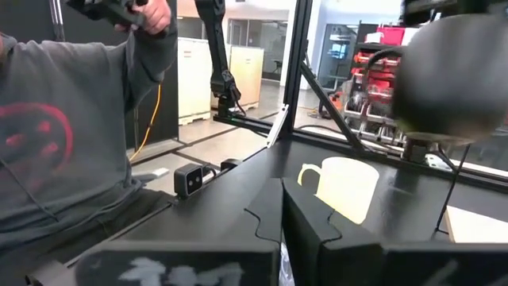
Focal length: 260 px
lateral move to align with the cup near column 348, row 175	12 cm to the right
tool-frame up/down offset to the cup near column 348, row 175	12 cm down
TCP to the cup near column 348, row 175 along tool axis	24 cm
